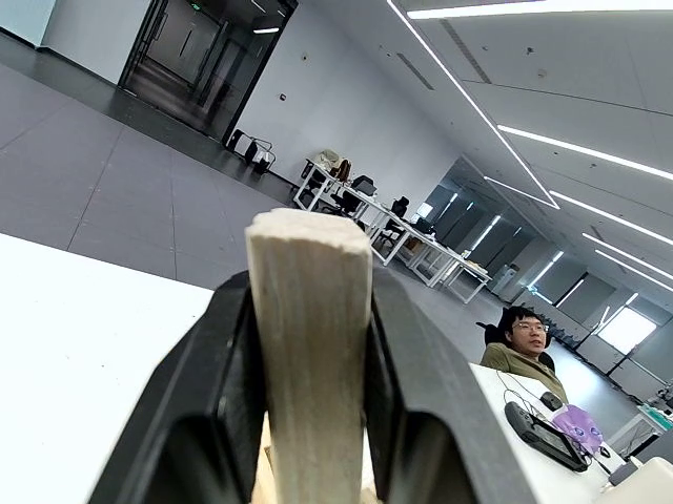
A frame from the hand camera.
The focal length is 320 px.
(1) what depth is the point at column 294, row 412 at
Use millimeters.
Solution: I'd estimate 75 mm.
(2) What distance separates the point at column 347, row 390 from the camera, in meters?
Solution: Roughly 0.072 m from the viewpoint.
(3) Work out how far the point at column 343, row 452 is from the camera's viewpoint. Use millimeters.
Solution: I'd estimate 80 mm.
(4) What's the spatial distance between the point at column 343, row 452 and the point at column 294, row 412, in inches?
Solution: They're about 0.7 in apart.
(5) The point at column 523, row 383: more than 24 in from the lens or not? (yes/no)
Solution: Yes
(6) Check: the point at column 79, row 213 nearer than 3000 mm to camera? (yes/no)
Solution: Yes
